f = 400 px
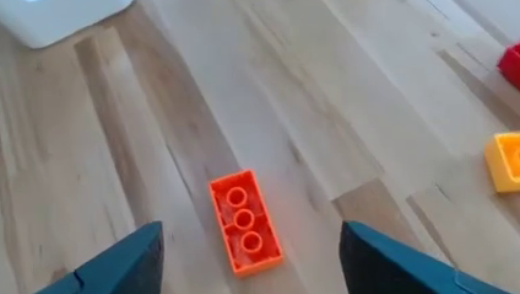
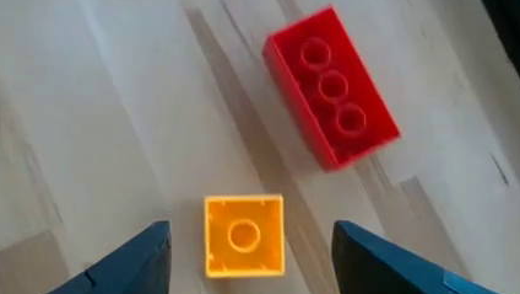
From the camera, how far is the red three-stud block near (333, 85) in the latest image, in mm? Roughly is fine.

177

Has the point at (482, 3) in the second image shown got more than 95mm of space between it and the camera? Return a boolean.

true

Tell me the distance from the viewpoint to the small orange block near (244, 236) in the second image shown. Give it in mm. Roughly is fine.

162

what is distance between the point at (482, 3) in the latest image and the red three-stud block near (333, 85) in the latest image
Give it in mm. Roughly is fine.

101

